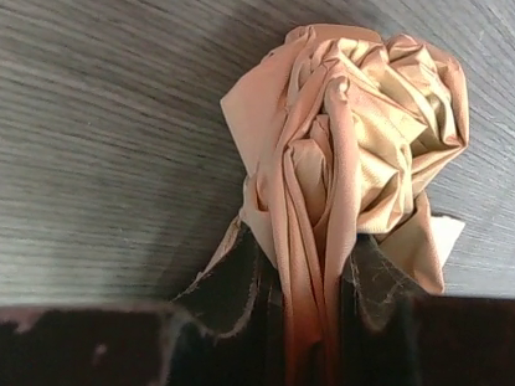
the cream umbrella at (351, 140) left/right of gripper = right
